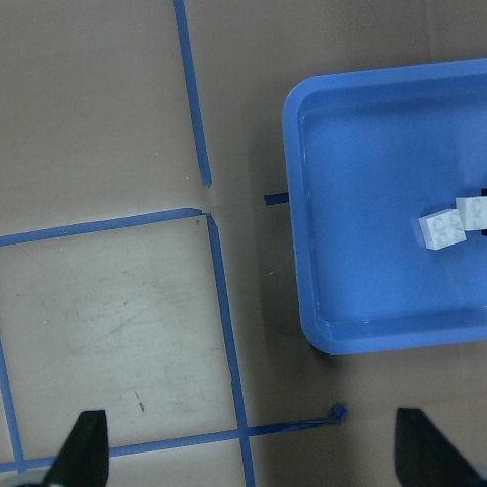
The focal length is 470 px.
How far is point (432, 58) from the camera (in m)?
0.465
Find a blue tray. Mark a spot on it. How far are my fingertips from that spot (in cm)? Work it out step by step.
Where the fingertips would meet: pixel (253, 413), depth: about 16.0 cm
Blue tray: pixel (387, 144), depth: about 47.1 cm
Forward = object depth - fingertip depth = 47.1 - 16.0 = 31.1 cm
Right of the fingertips: about 15.7 cm
Down from the fingertips: about -15.7 cm
Straight-line distance = sqrt(forward^2 + right^2 + down^2) = sqrt(31.1^2 + 15.7^2 + (-15.7)^2) = 38.2 cm
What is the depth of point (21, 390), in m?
0.494
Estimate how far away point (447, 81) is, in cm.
44.3
